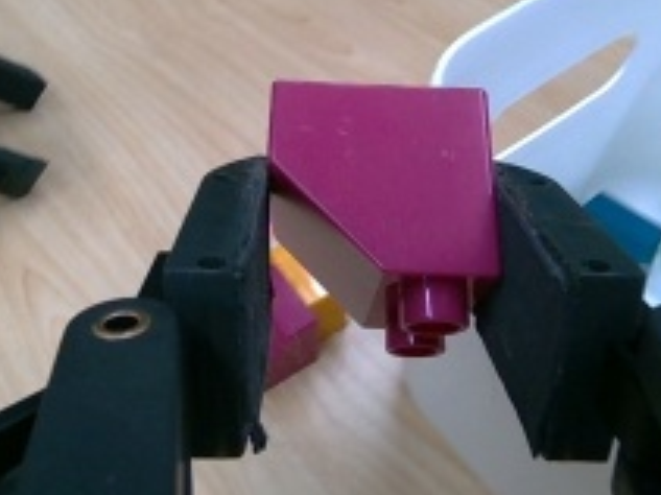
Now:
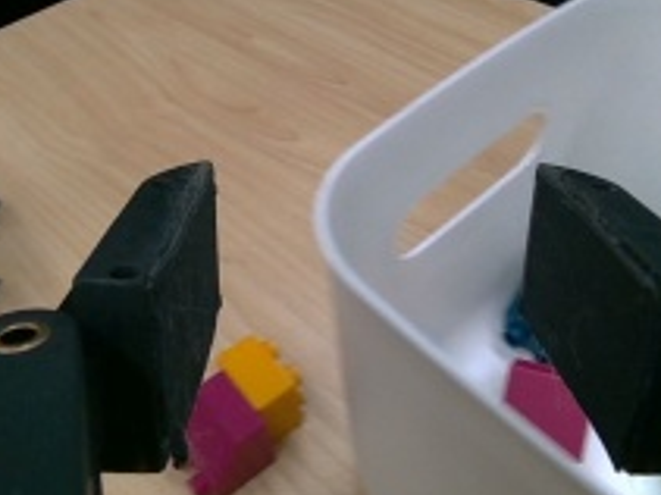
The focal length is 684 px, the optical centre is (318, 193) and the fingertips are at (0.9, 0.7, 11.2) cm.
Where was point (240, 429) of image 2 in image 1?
[290, 322]
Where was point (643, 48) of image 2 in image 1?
out of view
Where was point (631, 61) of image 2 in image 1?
out of view
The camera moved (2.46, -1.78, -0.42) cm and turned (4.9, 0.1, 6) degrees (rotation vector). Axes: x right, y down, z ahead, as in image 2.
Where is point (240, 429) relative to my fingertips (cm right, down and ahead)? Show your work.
In image 1: (290, 322)
Lens distortion: small
With the camera's turn undone = (290, 322) rotated by (-4.9, -0.1, -6) degrees = (305, 386)
Shift in x = 305 − 240 = 65 px
Pixels from centre = 305 − 318 = -13 px
Depth = (focal length × move right − pixels from centre × move ahead) ÷ shift = (684 × 2.46 − (-13) × (-0.42)) ÷ 65 = (1682.64 − 5.46) ÷ 65 = 1677.18 ÷ 65 = 25.8 cm
Right of the camera = (x − centre x) × depth ÷ focal length = (240 − 318) × 25.8 ÷ 684 = -2.9 cm
Down from the camera = (y − centre y) × depth ÷ focal length = (429 − 193) × 25.8 ÷ 684 = 8.9 cm
Offset = (right, down, depth) − fingertips = (-2.9, 8.9, 25.8) − (0.9, 0.7, 11.2) = (-3.8, 8.2, 14.6) cm
Between the fingers? no
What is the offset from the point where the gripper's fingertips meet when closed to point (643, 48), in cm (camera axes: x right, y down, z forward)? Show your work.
In image 1: out of view, so can't triangulate
Depth ≈ 25.3 cm
Right of the camera = (x − centre x) × depth ÷ focal length = (643 − 318) × 25.3 ÷ 684 = 12.0 cm
Down from the camera = (y − centre y) × depth ÷ focal length = (48 − 193) × 25.3 ÷ 684 = -5.4 cm
Offset = (right, down, depth) − fingertips = (12.0, -5.4, 25.3) − (0.9, 0.7, 11.2) = (11.1, -6.1, 14.1) cm
Between the fingers? no
